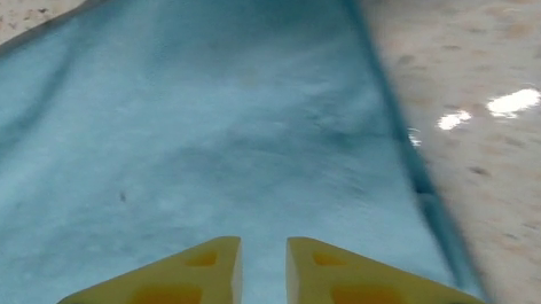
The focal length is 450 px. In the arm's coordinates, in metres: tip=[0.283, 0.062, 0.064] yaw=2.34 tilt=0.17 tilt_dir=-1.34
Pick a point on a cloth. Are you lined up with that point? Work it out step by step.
Cloth: at (211, 103)
Going straight down, the gripper lands at: (287, 139)
Error right in the picture ~ -0.024 m
Error up in the picture ~ 0.012 m
Picture right, in the arm's axes = (cos(yaw), sin(yaw)) = (cos(2.34), sin(2.34)) = (-0.696, 0.718)
Picture up, in the arm's axes = (-sin(yaw), cos(yaw)) = (-0.718, -0.696)
Move = error right * picture right + error up * picture up = -0.024 * (-0.696, 0.718) + 0.012 * (-0.718, -0.696) = (0.008, -0.026) m
Goal = tip + move = (0.283, 0.062) + (0.008, -0.026) = (0.291, 0.036) m
Distance to move = sqrt(0.008**2 + (-0.026)**2) = 0.027 m
Lined up (within 0.02 m)? 0.027 >= 0.02, so no
